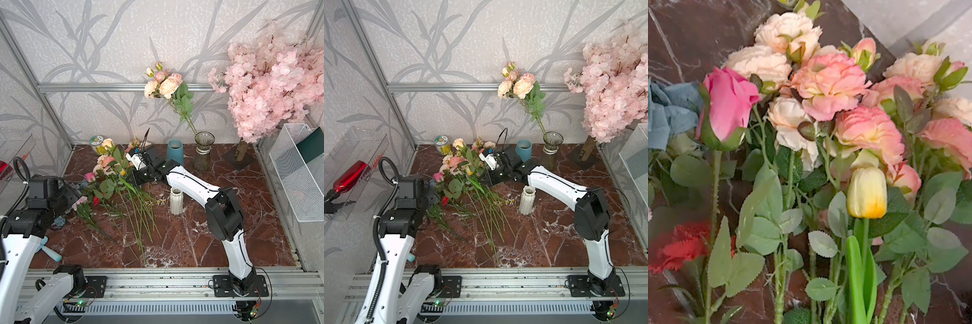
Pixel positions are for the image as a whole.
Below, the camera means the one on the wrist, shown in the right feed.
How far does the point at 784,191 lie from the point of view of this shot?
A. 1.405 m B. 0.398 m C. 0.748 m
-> B
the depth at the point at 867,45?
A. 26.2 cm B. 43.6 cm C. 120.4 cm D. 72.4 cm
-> B
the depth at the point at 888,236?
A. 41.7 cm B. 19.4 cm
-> A
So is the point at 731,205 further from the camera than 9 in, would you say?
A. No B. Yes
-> B
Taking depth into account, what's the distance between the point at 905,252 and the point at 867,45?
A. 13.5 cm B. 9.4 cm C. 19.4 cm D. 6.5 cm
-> C
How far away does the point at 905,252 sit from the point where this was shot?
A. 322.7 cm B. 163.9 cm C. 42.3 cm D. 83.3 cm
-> C
